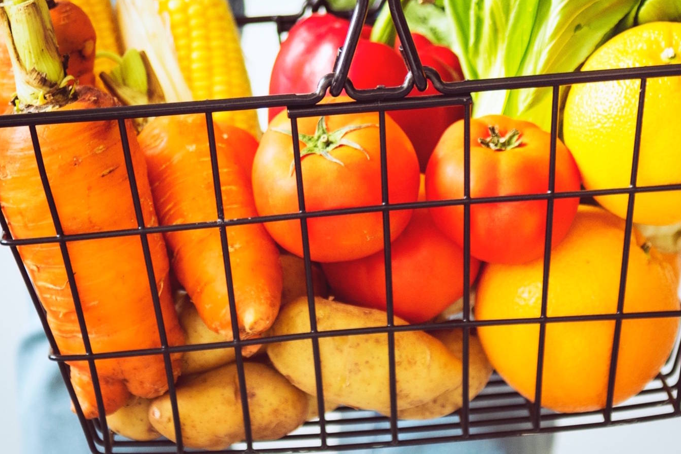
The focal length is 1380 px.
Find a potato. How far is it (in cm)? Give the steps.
Pixel: (362, 358)
Edges: (271, 334), (458, 382)
Apparent size = √((458 - 271)² + (382 - 334)²) = 193 px
True size ≈ 8.3 cm
Depth = focal length · true size / apparent size = 1380 · 8.3 / 193 = 59.3 cm
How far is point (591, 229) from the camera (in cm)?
59.6
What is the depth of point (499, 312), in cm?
59.2
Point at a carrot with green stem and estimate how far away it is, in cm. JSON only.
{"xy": [83, 211], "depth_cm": 55.1}
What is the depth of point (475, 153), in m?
0.568
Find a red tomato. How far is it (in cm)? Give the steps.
Pixel: (333, 182)
Edges: (255, 197), (416, 167)
Apparent size = √((416 - 255)² + (197 - 167)²) = 164 px
True size ≈ 6.7 cm
Depth = focal length · true size / apparent size = 1380 · 6.7 / 164 = 56.4 cm
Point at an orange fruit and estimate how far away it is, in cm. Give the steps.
Pixel: (574, 296)
Edges: (488, 358), (675, 272)
Apparent size = √((675 - 488)² + (358 - 272)²) = 206 px
True size ≈ 8.8 cm
Depth = focal length · true size / apparent size = 1380 · 8.8 / 206 = 59.0 cm
